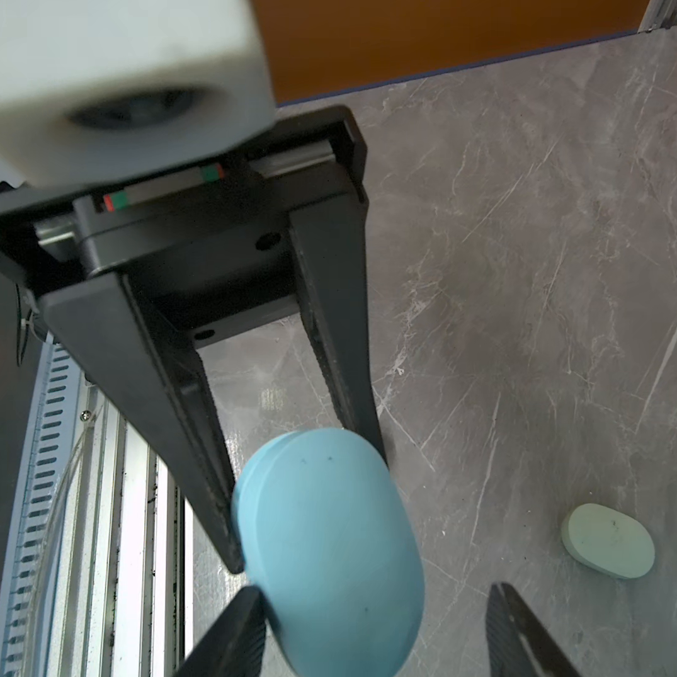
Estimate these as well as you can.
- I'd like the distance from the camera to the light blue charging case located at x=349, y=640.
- It's 3.4 inches away.
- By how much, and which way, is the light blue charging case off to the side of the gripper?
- Roughly 0.2 inches to the left for the light blue charging case.
